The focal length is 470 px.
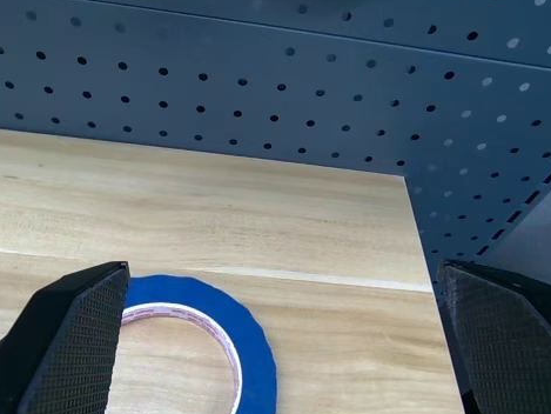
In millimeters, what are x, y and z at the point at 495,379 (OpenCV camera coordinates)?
(39, 31, 84)

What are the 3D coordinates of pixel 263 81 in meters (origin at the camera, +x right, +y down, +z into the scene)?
(-0.008, -0.078, 0.296)

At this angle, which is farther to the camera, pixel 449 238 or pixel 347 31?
pixel 449 238

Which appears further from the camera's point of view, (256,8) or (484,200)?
(484,200)

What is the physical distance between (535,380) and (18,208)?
10.71 inches

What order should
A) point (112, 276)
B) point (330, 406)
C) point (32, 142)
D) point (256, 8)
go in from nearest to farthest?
point (112, 276) < point (330, 406) < point (256, 8) < point (32, 142)

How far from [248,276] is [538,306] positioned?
0.631ft

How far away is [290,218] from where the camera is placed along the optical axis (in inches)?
11.98

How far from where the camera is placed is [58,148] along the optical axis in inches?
12.09

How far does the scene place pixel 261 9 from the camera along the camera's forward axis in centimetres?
26.1

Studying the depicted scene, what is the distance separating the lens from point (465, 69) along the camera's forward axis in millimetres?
300

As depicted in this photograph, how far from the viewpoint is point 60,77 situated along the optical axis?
285mm

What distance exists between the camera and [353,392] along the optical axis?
0.216 meters

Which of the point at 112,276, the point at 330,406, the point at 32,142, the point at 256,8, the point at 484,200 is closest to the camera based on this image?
the point at 112,276

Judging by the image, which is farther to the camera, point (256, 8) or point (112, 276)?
point (256, 8)

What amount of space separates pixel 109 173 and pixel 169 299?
4.59 inches

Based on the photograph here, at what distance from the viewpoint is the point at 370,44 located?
0.281 m

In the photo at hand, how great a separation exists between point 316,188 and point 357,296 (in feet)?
0.318

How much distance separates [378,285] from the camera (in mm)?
272

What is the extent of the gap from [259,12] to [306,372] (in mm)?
193

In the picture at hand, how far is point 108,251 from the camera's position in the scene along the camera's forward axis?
0.830ft

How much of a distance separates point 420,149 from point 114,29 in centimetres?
22.4

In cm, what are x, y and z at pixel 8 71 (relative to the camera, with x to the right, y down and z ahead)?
(-16.7, -8.5, 28.0)
